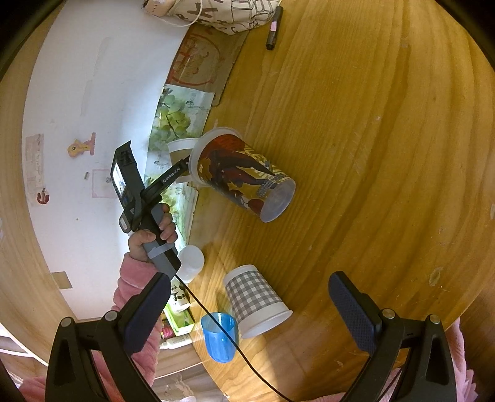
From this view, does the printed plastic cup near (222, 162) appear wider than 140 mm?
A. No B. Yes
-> A.
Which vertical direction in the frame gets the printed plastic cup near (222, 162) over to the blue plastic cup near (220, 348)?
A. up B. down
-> B.
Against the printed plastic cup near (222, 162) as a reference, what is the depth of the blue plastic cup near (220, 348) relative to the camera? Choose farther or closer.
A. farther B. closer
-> A.
